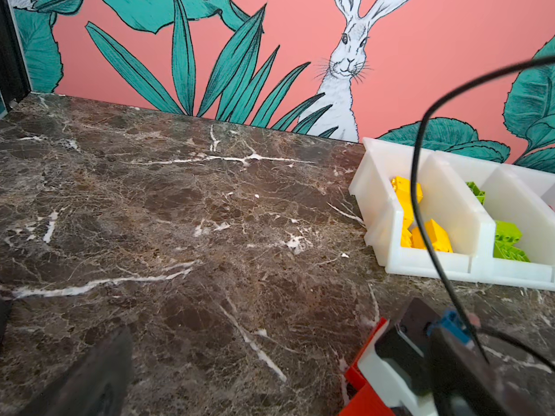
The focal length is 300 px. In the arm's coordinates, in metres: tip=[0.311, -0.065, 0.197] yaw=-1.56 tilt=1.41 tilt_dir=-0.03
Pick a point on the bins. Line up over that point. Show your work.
Bins: pixel (514, 273)
Spot straight below the gripper: below the picture
Error right in the picture ≈ 0.333 m
Error up in the picture ≈ 0.181 m
Picture right, in the arm's axes = (cos(yaw), sin(yaw)) = (cos(-1.56), sin(-1.56)) = (0.011, -1.000)
Picture up, in the arm's axes = (-sin(yaw), cos(yaw)) = (1.000, 0.011)
Move = error right × picture right + error up × picture up = 0.333 × (0.011, -1.000) + 0.181 × (1.000, 0.011) = (0.185, -0.331) m
Goal = tip + move = (0.311, -0.065) + (0.185, -0.331) = (0.496, -0.396) m
Length of the move = √(0.185² + (-0.331)²) = 0.379 m
Lined up before moving (within 0.02 m)? 0.379 ≥ 0.02, so no
